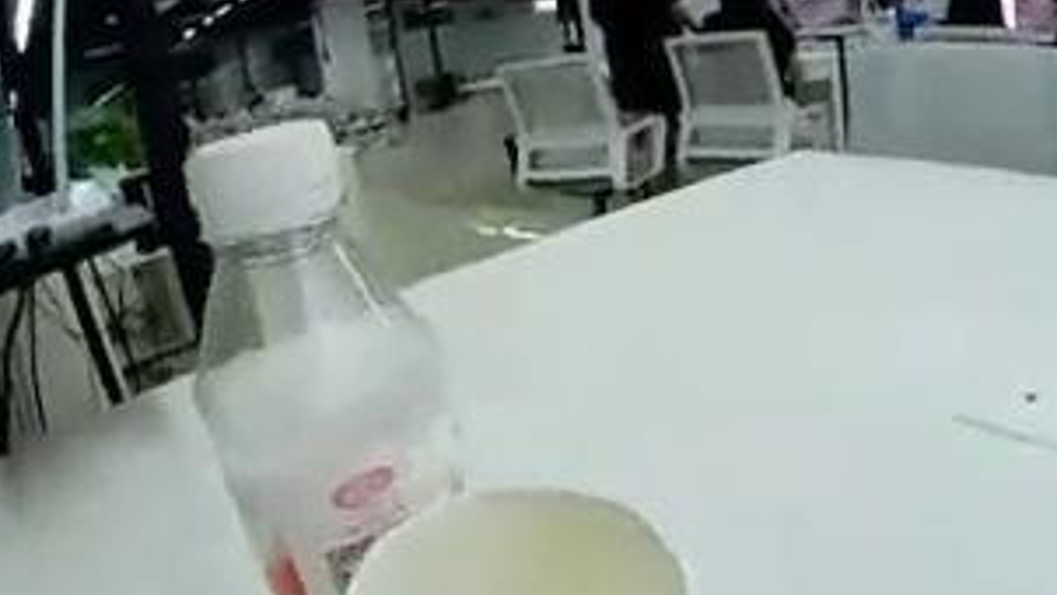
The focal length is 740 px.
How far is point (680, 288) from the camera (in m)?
0.531
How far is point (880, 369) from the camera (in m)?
0.366
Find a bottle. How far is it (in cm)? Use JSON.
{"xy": [323, 407], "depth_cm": 14.2}
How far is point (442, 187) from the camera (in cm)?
464.4
